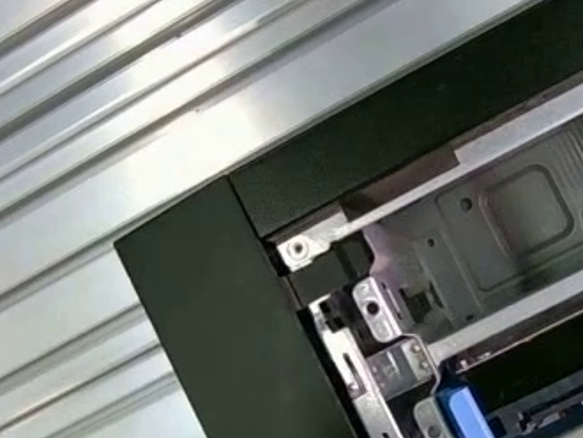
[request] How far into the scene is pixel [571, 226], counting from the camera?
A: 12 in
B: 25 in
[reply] A
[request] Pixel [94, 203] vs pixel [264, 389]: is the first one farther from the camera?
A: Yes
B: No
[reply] A
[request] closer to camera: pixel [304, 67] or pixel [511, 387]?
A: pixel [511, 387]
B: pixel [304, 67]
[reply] A
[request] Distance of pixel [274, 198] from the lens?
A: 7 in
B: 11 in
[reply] A
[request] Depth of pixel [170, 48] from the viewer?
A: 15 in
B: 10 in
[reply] A
